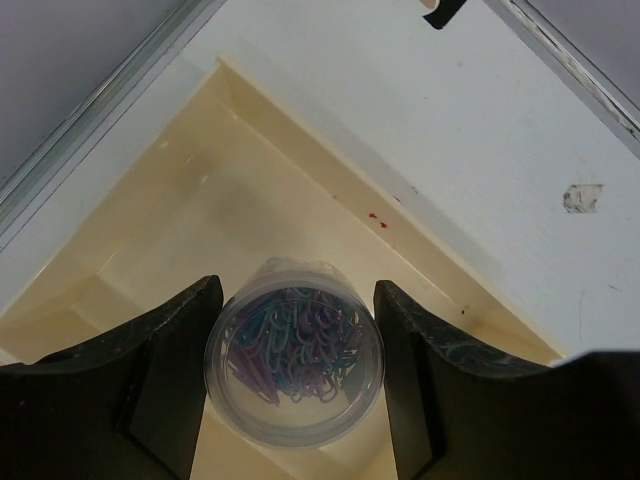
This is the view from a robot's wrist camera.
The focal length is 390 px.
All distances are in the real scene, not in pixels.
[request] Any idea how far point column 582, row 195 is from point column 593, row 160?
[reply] 2.6cm
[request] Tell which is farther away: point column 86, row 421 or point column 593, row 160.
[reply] Point column 593, row 160
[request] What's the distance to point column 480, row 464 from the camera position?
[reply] 6.3cm
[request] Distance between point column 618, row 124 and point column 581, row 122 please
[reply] 3.1cm
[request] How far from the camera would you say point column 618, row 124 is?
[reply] 28.1cm
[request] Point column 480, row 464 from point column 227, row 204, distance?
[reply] 21.1cm
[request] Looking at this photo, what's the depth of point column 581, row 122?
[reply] 27.5cm
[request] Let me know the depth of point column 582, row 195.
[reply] 27.6cm
